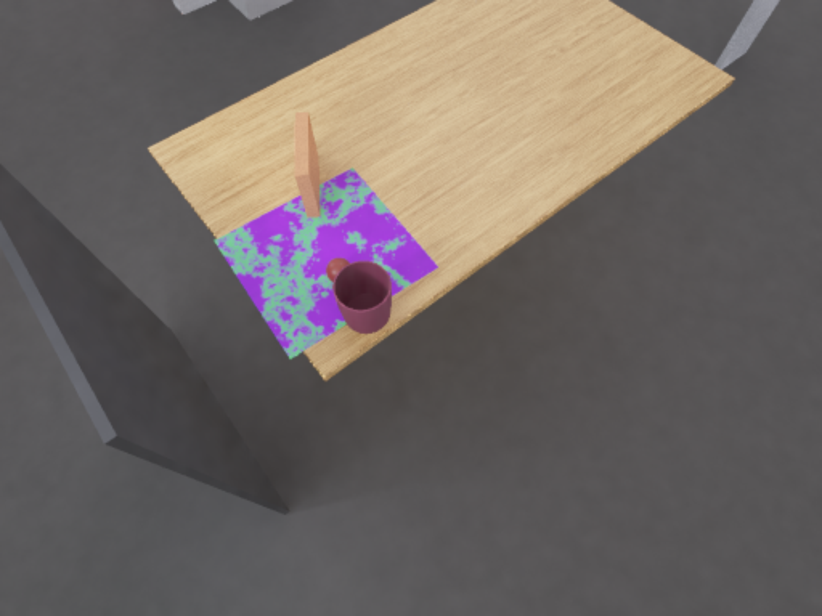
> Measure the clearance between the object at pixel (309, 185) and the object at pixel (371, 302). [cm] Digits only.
25.9
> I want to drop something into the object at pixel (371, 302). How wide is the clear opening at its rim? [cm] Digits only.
12.3
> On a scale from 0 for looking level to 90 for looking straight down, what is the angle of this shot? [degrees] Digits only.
63
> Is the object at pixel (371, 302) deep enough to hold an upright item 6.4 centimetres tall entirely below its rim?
Yes.
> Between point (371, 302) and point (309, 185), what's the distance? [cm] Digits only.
33.2
